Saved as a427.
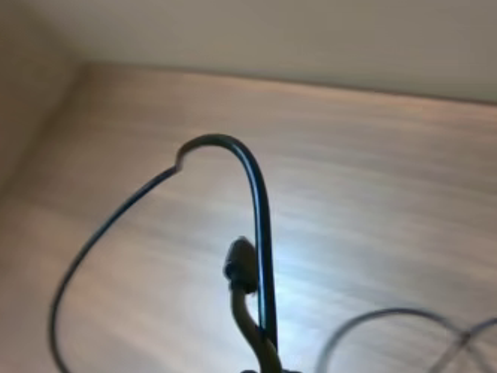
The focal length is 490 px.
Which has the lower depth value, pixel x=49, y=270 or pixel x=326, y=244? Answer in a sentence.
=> Between pixel x=49, y=270 and pixel x=326, y=244, the lens is nearest to pixel x=326, y=244.
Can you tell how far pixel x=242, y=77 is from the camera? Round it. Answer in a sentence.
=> The camera is separated from pixel x=242, y=77 by 70 cm.
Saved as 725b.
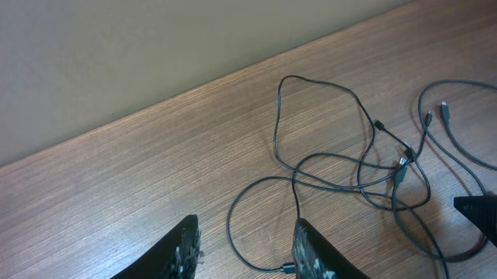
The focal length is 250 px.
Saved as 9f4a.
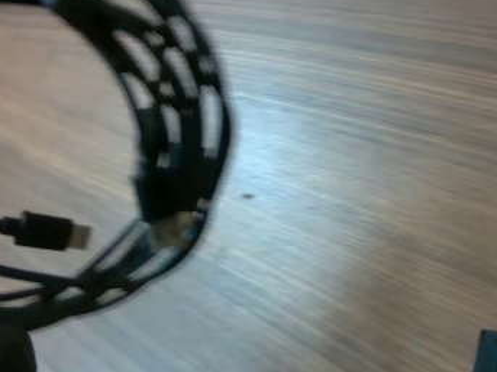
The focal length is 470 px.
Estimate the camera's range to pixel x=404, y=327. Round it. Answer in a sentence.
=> From the lens, pixel x=404, y=327 is about 22 cm away.
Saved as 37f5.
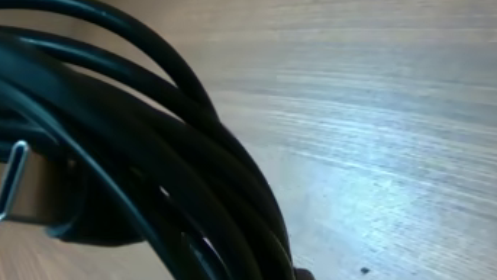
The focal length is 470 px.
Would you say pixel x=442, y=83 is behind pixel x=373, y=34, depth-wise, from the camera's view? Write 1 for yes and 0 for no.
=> 0
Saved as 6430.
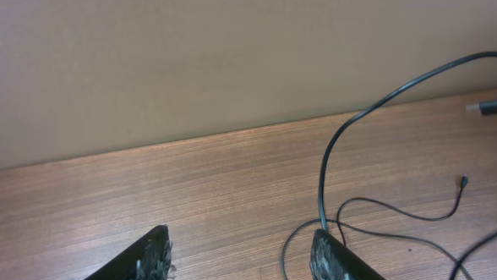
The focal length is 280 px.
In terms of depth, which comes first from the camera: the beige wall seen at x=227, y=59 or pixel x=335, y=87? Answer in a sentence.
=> Looking at the beige wall seen at x=227, y=59 and pixel x=335, y=87, the camera sits closer to the beige wall seen at x=227, y=59.
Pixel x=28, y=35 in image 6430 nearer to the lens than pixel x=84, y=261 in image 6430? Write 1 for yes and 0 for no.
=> 1
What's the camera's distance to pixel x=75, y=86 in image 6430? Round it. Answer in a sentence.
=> By my estimate, pixel x=75, y=86 in image 6430 is 45 cm from the camera.
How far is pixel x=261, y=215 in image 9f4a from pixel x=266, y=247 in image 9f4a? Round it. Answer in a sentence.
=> The 3D distance between pixel x=261, y=215 in image 9f4a and pixel x=266, y=247 in image 9f4a comes to 2 cm.
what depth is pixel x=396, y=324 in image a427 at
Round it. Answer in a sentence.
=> The depth of pixel x=396, y=324 in image a427 is 43 cm.
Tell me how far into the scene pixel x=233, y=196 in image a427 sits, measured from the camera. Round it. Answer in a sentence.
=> Along the camera's viewing axis, pixel x=233, y=196 in image a427 is 60 cm out.
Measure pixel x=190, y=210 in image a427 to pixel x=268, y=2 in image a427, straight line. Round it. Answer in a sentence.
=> The direct distance between pixel x=190, y=210 in image a427 and pixel x=268, y=2 in image a427 works out to 27 cm.
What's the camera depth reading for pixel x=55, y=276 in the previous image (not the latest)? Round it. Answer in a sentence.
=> The image puts pixel x=55, y=276 in the previous image (not the latest) at a depth of 55 cm.
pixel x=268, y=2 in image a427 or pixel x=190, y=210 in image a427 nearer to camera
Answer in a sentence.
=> Looking at pixel x=268, y=2 in image a427 and pixel x=190, y=210 in image a427, the camera sits closer to pixel x=268, y=2 in image a427.
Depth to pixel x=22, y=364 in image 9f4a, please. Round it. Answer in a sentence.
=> Pixel x=22, y=364 in image 9f4a appears at a camera distance of 9 cm.
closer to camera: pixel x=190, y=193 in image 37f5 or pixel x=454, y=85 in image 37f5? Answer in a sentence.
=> From the camera's viewpoint, the closer of pixel x=190, y=193 in image 37f5 and pixel x=454, y=85 in image 37f5 is pixel x=190, y=193 in image 37f5.
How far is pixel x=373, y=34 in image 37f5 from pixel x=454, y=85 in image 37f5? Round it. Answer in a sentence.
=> Pixel x=454, y=85 in image 37f5 lies at a distance from pixel x=373, y=34 in image 37f5 of about 9 cm.
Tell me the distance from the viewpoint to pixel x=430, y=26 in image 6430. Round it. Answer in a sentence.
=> Pixel x=430, y=26 in image 6430 sits 50 cm from the camera.
